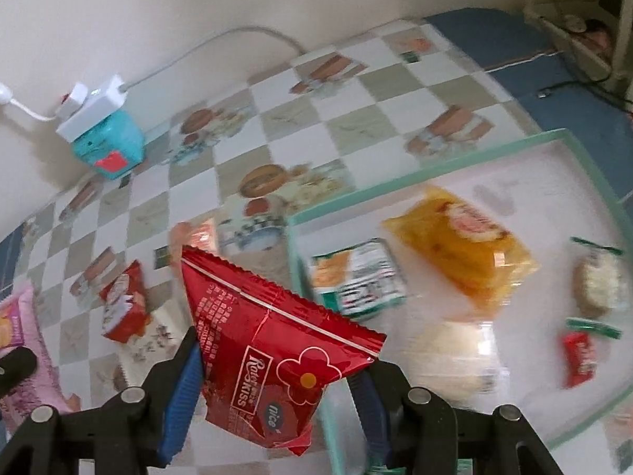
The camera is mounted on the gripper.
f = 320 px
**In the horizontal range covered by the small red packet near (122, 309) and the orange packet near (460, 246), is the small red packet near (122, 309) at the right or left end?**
left

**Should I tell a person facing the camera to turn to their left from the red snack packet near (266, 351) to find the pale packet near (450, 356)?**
yes

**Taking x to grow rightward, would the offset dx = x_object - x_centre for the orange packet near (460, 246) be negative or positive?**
positive

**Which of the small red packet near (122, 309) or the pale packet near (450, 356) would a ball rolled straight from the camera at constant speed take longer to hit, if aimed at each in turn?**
the small red packet

